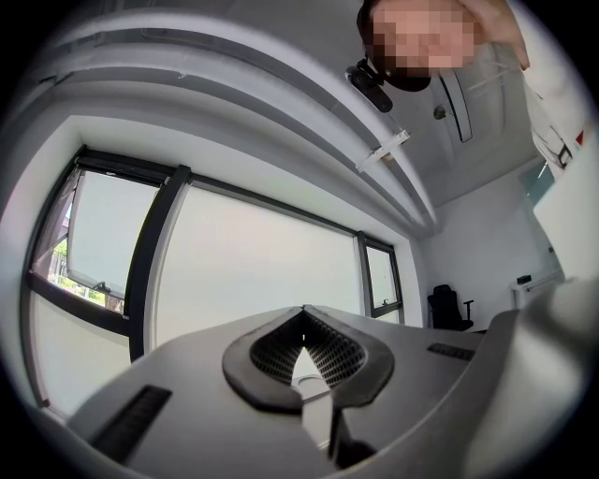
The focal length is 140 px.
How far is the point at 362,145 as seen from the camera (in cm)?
80.1

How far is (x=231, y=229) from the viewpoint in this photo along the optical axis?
2.704 feet

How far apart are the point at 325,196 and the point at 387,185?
2.115ft

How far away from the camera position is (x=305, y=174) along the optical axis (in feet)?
2.832

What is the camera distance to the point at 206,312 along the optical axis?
60.5cm

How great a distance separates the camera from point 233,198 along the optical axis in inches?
35.23

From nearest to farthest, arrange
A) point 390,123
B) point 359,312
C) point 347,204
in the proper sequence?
point 390,123
point 347,204
point 359,312

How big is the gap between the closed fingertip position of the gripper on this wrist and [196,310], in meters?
0.779

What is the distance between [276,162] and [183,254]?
2.380 ft

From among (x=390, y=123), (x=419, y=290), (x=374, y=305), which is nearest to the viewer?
(x=390, y=123)

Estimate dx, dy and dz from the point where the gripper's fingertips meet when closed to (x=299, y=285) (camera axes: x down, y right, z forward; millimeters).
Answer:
(277, -17, 854)

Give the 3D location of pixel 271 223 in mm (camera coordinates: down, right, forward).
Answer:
(-114, -206, 1005)

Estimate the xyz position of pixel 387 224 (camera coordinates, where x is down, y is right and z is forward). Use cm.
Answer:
(-15.3, 95.2, 140.8)

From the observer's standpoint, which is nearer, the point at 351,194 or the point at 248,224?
the point at 248,224

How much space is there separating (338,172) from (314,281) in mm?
889

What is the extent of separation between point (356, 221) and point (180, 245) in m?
1.387

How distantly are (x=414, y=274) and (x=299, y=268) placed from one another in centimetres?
170.8

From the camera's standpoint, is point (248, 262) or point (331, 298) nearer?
point (248, 262)

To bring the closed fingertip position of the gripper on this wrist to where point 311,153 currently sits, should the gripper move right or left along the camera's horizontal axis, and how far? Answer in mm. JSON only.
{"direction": "right", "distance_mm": 70}

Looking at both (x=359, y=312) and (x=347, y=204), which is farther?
(x=359, y=312)

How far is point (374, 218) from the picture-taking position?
49.76 inches

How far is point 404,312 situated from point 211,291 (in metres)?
2.269

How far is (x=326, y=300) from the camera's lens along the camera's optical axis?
3.452 ft

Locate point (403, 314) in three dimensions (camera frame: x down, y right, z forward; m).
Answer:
(1.066, 1.448, 1.577)

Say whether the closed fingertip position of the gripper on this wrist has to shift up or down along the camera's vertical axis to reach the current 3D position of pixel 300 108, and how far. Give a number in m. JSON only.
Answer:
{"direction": "up", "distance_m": 0.747}

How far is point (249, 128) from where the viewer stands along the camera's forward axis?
71.3 centimetres

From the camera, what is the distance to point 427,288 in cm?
181.6
